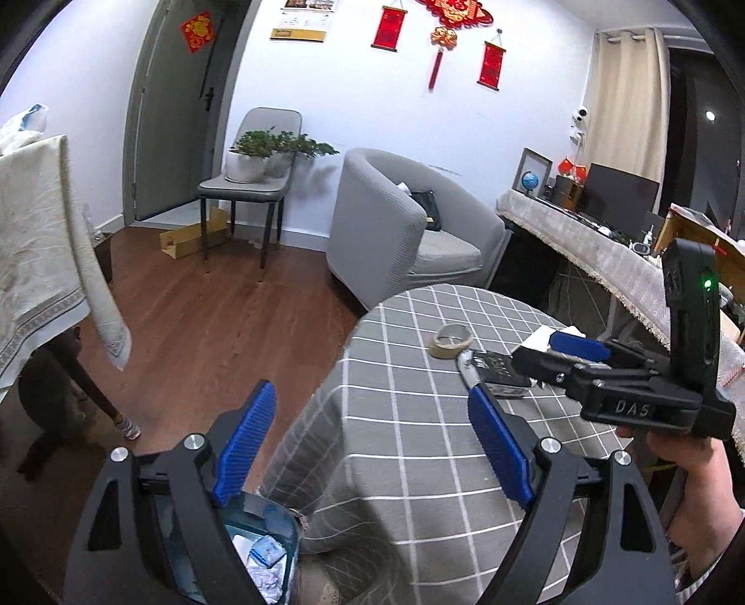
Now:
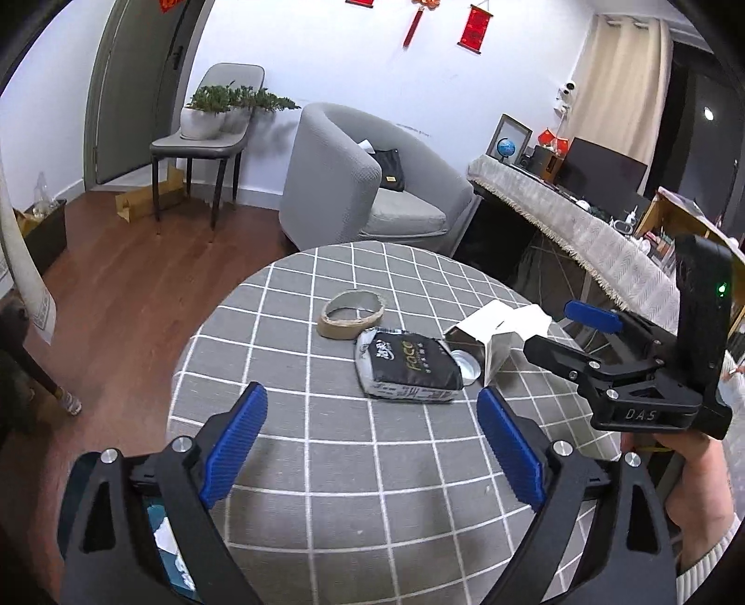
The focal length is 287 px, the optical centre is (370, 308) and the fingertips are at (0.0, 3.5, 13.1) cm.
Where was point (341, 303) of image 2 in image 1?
[441, 333]
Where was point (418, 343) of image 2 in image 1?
[499, 358]
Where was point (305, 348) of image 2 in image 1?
[425, 365]
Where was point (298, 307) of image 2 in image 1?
[411, 337]
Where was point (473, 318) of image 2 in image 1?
[528, 341]
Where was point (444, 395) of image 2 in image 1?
[520, 391]
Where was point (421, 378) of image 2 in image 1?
[506, 380]
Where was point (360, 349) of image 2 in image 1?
[464, 363]
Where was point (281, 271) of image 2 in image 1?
[389, 310]
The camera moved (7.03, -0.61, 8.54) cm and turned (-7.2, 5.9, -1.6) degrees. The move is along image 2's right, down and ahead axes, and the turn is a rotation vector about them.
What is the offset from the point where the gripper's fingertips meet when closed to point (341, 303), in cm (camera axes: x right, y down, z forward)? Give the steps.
In image 1: (441, 333)
Lens distortion: small
Without the rotation = (441, 333) rotated by (7.2, -5.9, 1.6) degrees = (410, 298)
Shift in x = 410 - 341 = 69 px
Pixels from centre = 410 - 370 = 40 px
Depth = (focal length × move right - pixels from centre × move ahead) / shift = (287 × 7.03 - 40 × 8.54) / 69 = (2017.61 - 341.6) / 69 = 1676.01 / 69 = 24.3 cm
Right of the camera = (x - centre x) × depth / focal length = (341 - 370) × 24.3 / 287 = -2.5 cm
Down from the camera = (y - centre y) × depth / focal length = (303 - 308) × 24.3 / 287 = -0.4 cm
From the fingertips = (right, down, depth) - fingertips = (-2.5, -0.4, 24.3) - (0.0, 3.5, 13.1) = (-2.5, -3.9, 11.2) cm
Between the fingers? no
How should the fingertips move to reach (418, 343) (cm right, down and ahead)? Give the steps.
In image 1: (499, 358)
Lens distortion: too large to triangulate
Depth ≈ 21.3 cm
Right of the camera ≈ 3.7 cm
Down from the camera ≈ 2.7 cm
From the fingertips = (right, down, depth) - fingertips = (3.7, 2.7, 21.3) - (0.0, 3.5, 13.1) = (3.7, -0.8, 8.2) cm
Between the fingers? no
